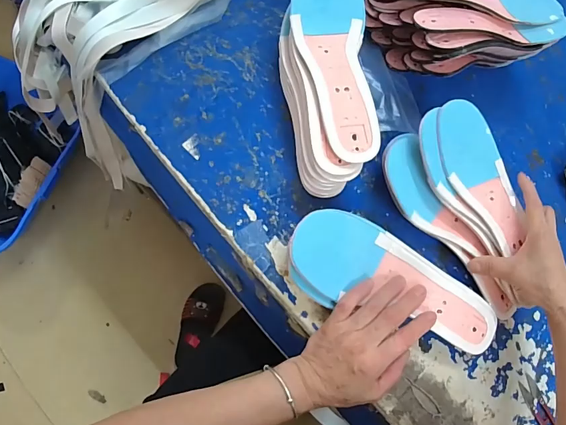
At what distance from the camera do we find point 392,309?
363mm

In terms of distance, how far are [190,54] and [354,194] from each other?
0.268 meters

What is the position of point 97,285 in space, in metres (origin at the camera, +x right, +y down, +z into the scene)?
(-0.514, 0.185, 1.035)

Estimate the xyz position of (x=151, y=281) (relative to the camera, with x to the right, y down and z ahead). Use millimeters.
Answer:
(-354, 176, 1046)

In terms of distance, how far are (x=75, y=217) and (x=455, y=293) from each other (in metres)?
1.033

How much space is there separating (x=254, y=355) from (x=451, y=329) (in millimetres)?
631

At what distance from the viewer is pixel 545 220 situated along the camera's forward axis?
37.1 cm

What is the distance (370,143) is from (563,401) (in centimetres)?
31.1

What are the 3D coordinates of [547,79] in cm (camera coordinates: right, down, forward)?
(43.0, -23.9, 55.8)

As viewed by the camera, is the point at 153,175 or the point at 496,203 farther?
the point at 153,175

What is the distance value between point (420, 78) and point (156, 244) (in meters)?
0.820

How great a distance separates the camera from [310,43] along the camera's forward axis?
40.7cm

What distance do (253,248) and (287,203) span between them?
0.061 metres

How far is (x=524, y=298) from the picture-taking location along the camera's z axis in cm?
35.8

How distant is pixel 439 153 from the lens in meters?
0.395

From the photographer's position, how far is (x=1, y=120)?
1046mm

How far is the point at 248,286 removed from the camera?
47.6 cm

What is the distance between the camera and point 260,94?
1.551 feet

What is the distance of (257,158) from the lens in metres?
0.448
